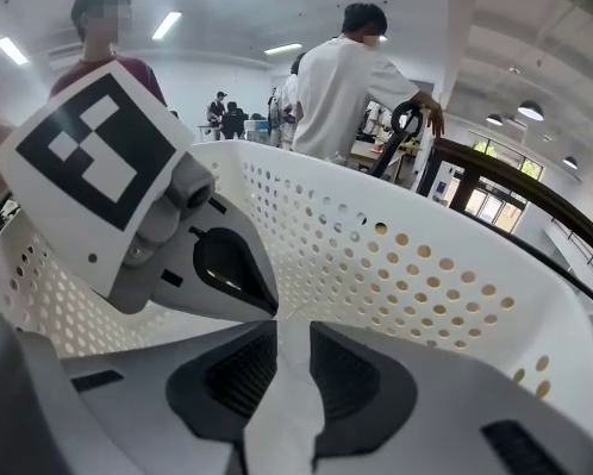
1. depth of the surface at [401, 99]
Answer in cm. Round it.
Approximately 58 centimetres
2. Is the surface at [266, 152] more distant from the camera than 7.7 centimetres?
Yes
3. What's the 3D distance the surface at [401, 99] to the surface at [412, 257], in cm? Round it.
Approximately 84 centimetres
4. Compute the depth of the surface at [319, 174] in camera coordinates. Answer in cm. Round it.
Approximately 15 centimetres
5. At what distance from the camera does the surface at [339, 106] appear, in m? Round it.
Approximately 0.74 metres
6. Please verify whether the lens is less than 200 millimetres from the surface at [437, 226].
Yes
